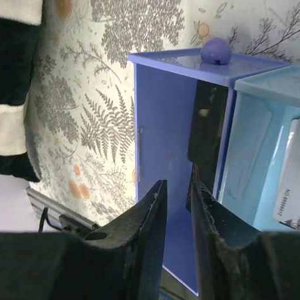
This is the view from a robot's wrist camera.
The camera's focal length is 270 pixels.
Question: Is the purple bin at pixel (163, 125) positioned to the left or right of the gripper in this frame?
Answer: left

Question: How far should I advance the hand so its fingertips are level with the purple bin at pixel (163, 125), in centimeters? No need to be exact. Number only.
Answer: 7

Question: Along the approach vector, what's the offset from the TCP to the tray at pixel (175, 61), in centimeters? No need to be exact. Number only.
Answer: 6

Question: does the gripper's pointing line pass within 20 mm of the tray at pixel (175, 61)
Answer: No.

